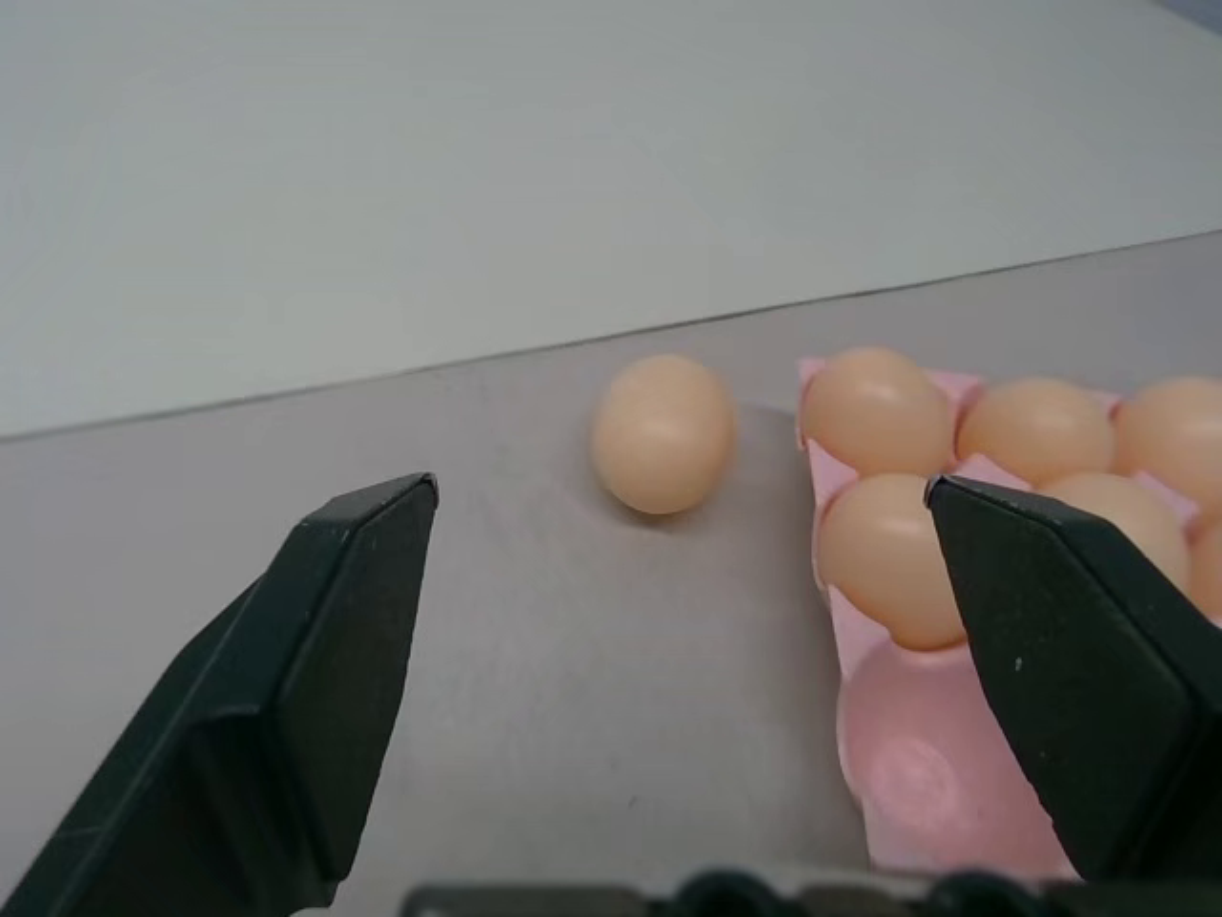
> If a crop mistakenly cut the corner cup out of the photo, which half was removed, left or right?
right
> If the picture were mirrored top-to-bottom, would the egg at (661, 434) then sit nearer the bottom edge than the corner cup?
yes
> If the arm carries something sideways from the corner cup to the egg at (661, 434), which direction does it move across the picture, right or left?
left
